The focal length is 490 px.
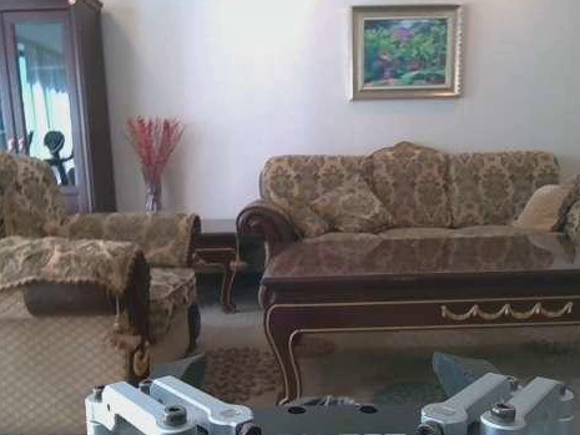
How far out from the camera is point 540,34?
3528 millimetres

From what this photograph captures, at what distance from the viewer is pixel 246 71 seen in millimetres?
3603

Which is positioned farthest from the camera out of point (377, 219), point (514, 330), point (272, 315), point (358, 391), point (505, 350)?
point (377, 219)

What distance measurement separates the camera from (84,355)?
4.871 feet

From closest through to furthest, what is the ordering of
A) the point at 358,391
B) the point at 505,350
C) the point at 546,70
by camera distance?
the point at 358,391 → the point at 505,350 → the point at 546,70

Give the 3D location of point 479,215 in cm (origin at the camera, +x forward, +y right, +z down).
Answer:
(328.9, 127.4, -1.4)

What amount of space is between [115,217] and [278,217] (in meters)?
0.901

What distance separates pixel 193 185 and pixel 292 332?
87.79 inches

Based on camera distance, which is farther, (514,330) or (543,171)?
(543,171)

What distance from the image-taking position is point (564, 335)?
232.8 centimetres

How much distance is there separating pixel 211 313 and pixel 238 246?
1.478 feet

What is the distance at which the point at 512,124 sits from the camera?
358.5cm

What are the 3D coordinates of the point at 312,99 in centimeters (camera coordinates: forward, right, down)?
(361.1, 16.2, -85.1)

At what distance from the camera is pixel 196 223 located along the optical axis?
237.6 cm

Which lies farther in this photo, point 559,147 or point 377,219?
point 559,147

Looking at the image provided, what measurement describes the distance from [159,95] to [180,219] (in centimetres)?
166.5

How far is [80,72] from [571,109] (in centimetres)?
340.4

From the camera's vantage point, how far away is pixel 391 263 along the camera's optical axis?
5.908 feet

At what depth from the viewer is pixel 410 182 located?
10.995ft

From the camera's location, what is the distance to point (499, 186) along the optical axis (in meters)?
3.296

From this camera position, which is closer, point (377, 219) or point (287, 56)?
point (377, 219)

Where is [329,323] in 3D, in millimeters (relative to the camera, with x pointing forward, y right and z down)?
(1664, 136, 365)

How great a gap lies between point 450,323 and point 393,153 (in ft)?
6.397
